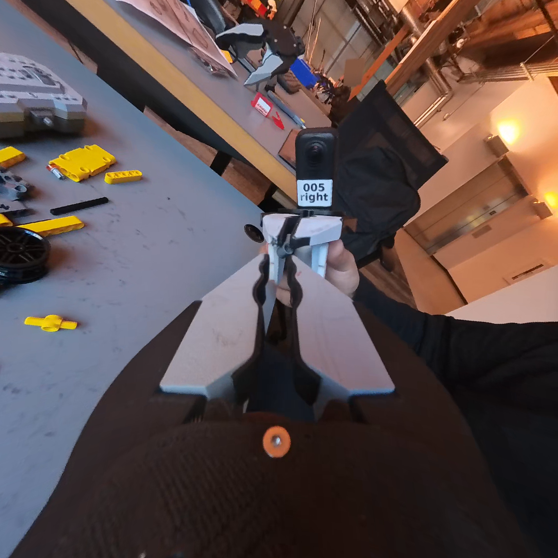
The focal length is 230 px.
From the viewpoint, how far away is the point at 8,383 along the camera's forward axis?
12.3 cm

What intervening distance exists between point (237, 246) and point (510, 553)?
0.30m

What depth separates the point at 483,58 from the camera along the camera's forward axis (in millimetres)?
4433

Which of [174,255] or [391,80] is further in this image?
[391,80]

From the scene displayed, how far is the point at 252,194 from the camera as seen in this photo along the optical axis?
176.2 centimetres

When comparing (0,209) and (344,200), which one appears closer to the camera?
(0,209)

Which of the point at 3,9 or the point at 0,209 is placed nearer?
the point at 0,209

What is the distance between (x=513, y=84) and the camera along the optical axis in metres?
3.94

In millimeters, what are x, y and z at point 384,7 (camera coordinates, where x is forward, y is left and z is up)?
(4766, -2145, 5529)

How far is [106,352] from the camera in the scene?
157 millimetres

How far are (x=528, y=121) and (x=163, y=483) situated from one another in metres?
6.35

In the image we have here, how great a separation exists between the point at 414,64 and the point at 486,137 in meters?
2.81

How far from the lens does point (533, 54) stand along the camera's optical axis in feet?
11.47

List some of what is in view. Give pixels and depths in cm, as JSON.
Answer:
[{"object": "yellow cross connector", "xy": [51, 323], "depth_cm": 14.2}, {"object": "black axle", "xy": [79, 206], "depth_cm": 19.8}, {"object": "black wheel", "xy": [21, 253], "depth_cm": 14.4}, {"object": "grey block", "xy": [36, 93], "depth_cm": 19.7}, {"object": "grey table", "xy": [136, 271], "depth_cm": 20.1}]

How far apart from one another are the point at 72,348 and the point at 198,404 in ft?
0.46

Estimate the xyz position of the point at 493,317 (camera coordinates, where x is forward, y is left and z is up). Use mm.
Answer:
(2597, -2374, -424)

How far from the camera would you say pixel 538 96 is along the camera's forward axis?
3784 millimetres

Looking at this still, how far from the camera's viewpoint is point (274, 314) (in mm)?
1302
